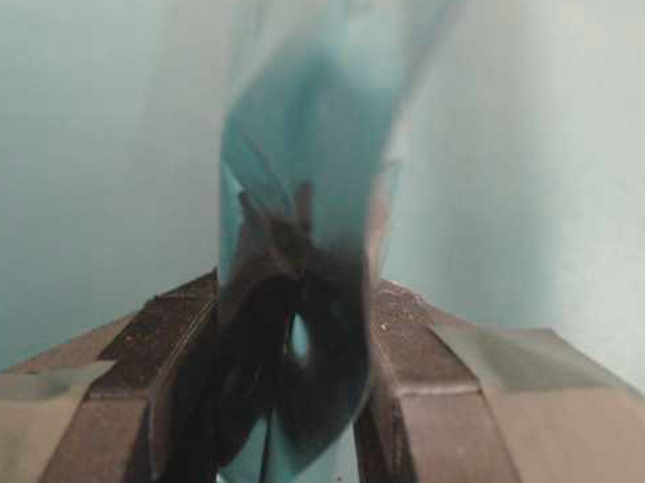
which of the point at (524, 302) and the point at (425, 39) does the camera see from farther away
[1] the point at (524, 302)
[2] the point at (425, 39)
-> [2] the point at (425, 39)
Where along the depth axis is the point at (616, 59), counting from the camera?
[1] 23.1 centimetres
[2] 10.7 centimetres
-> [1] 23.1 centimetres
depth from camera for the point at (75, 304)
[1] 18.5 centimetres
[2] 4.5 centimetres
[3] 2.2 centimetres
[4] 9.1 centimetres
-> [1] 18.5 centimetres
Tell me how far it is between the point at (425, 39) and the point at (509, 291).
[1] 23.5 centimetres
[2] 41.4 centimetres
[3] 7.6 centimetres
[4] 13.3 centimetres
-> [3] 7.6 centimetres
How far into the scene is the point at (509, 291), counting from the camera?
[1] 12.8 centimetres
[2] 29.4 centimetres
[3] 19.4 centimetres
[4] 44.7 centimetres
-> [3] 19.4 centimetres
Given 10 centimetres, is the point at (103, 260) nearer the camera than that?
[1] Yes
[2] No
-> [2] No
